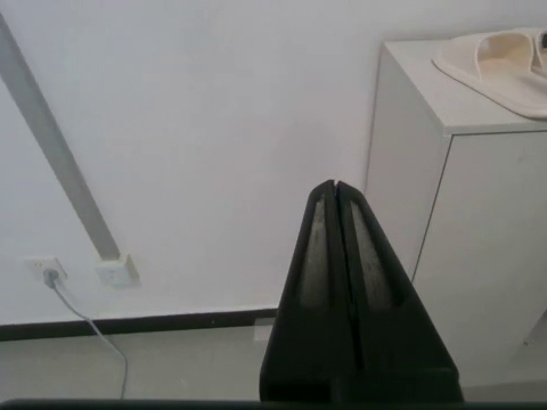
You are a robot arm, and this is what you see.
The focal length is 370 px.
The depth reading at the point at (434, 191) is 35.0 cm.
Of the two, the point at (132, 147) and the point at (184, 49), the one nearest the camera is the point at (184, 49).
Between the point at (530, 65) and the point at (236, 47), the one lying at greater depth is the point at (236, 47).
